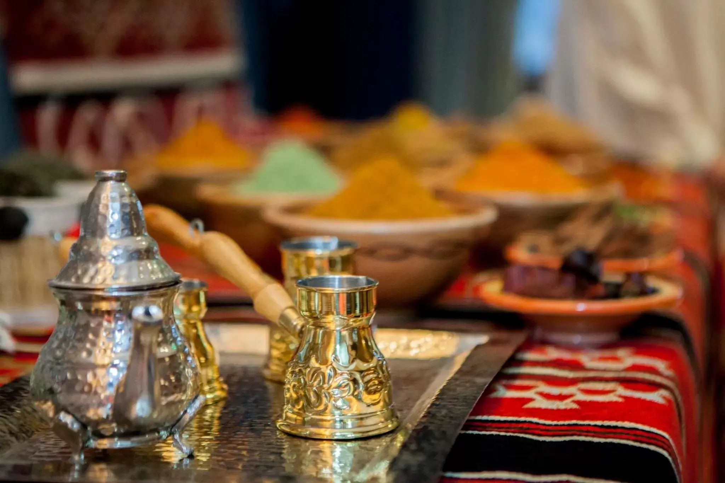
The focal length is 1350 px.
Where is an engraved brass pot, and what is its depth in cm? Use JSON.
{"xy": [338, 363], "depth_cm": 88.5}
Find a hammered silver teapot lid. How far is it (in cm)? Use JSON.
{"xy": [114, 242], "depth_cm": 85.3}
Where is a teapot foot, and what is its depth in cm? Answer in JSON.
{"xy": [183, 424], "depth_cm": 85.6}
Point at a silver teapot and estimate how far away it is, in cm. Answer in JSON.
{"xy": [115, 334], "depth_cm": 83.8}
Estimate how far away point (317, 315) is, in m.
0.887
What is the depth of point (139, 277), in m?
0.848
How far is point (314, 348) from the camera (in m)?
0.895
